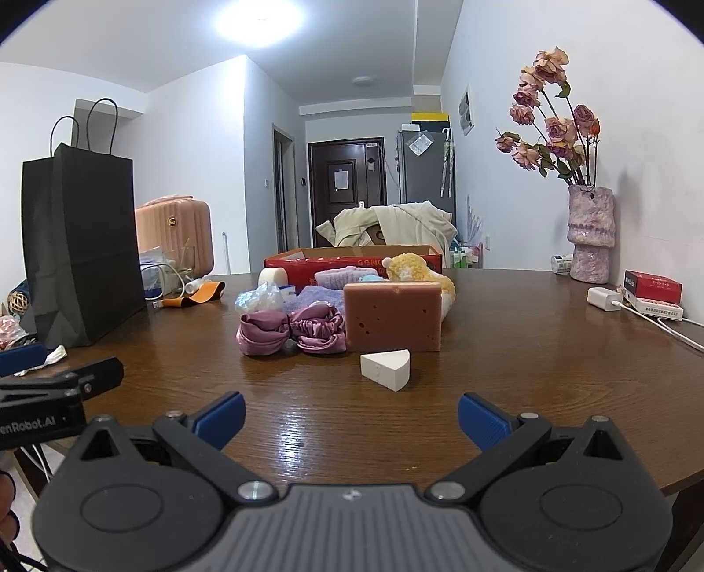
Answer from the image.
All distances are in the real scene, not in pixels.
distance from the spot at x=242, y=229 to the spot at x=287, y=398 is roughly 115.0 inches
The spot at x=602, y=199 lies at a distance from the spot at x=226, y=67 of about 133.5 inches.
In this image, the depth of the spot at x=242, y=229 is roughly 112.5 inches.
From the spot at x=220, y=311 to the spot at x=518, y=63 it is 57.8 inches.
The distance between the lens and the spot at x=226, y=67 is 92.6 inches.
